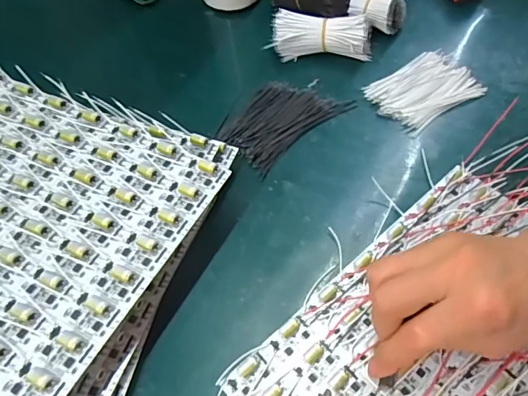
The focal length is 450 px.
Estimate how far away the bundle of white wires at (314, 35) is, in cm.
43.5
